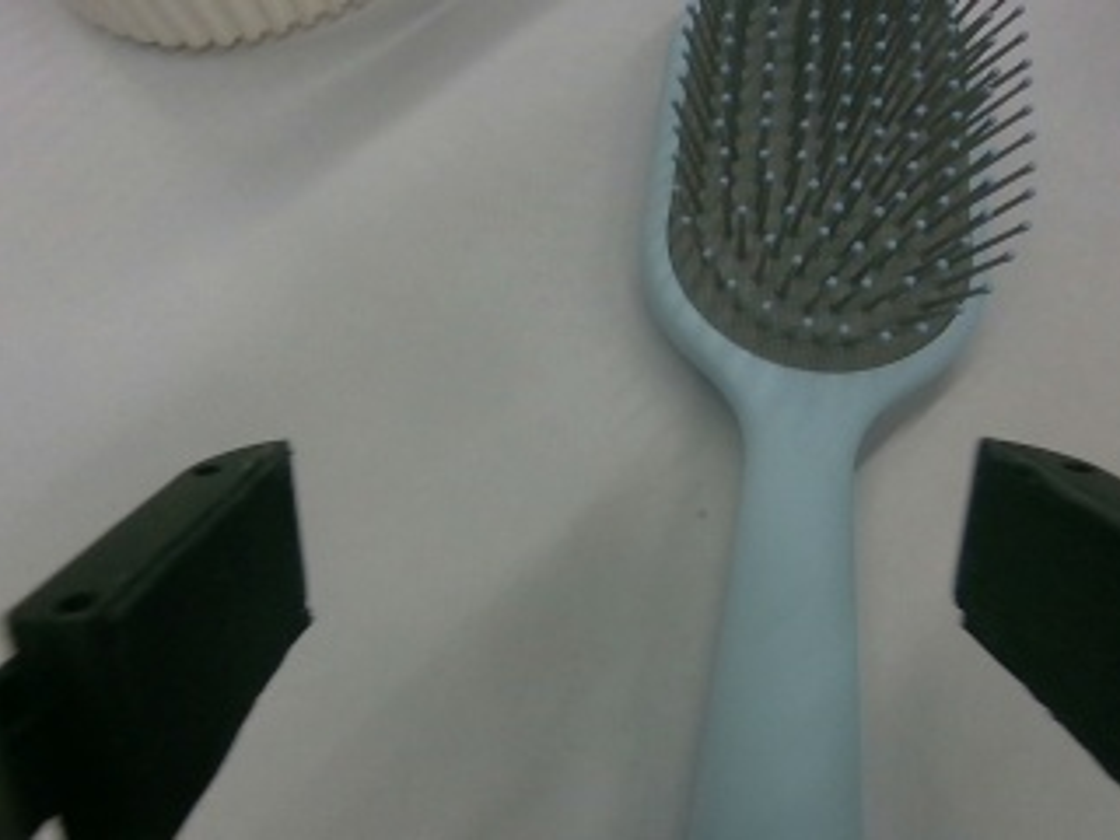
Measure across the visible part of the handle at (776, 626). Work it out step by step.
True span ~ 2.5 cm
Opposite edges: (722, 626), (855, 626)
Span in pixels = 855 - 722 = 133 px
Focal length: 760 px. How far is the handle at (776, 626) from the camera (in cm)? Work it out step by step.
Depth = focal length * true span / span in pixels = 760 * 2.5 / 133 = 14.3 cm
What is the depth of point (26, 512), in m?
0.170
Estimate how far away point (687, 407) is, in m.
0.171
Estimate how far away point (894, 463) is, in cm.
16.4
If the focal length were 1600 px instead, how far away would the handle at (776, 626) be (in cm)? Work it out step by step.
Depth = focal length * true span / span in pixels = 1600 * 2.5 / 133 = 30.1 cm
